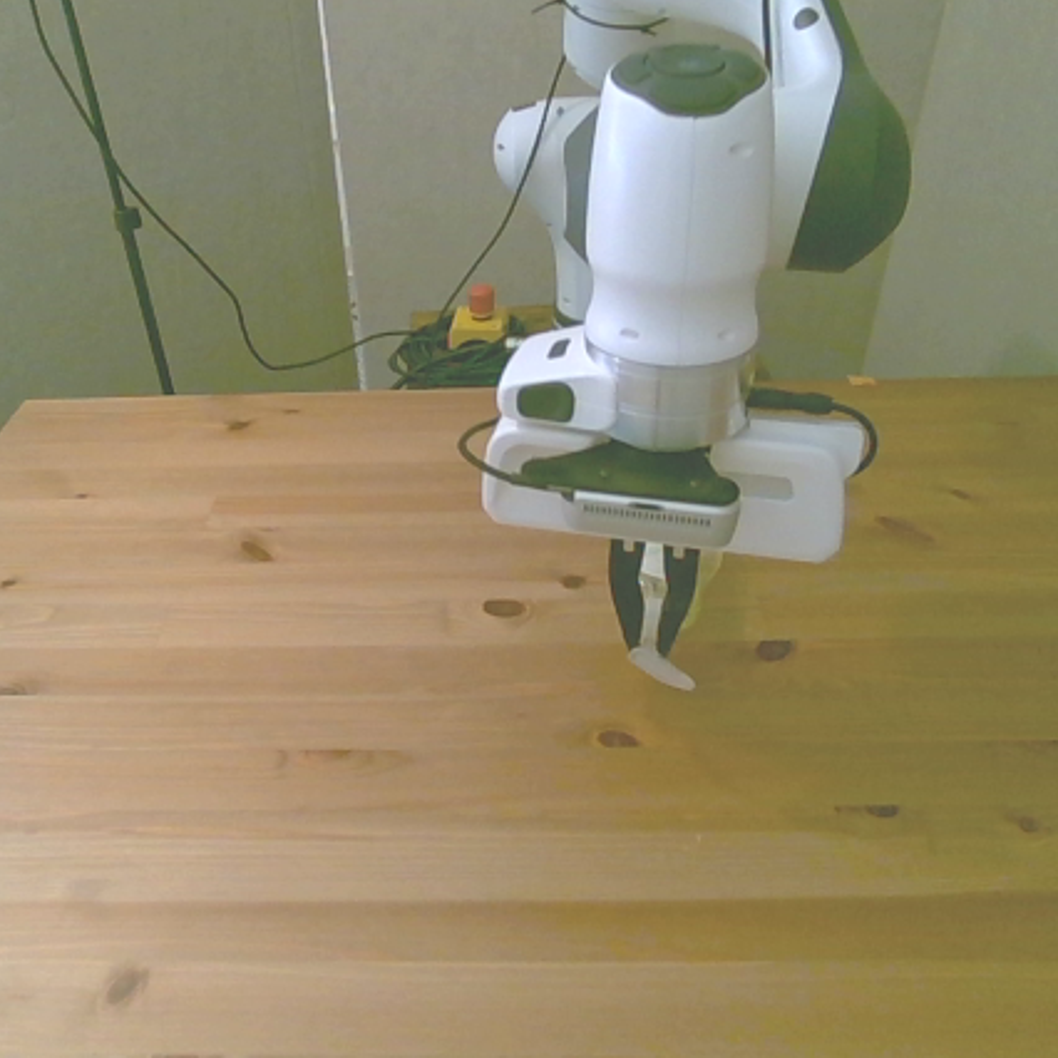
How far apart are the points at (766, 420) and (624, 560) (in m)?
0.121
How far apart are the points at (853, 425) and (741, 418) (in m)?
0.058
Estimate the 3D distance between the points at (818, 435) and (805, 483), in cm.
2.5
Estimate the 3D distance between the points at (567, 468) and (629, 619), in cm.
11.7
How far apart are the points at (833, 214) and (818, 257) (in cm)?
2.6
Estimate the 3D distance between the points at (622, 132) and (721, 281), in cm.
8.1
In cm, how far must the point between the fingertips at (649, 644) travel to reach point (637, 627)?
2.6
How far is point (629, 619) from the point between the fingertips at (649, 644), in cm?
3.3
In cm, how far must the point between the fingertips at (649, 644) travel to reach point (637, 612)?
3.8
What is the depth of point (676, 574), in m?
0.575
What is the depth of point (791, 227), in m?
0.510
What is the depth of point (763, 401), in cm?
50.8
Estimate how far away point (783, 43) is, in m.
0.568
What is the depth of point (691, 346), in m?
0.465
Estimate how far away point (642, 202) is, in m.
0.433
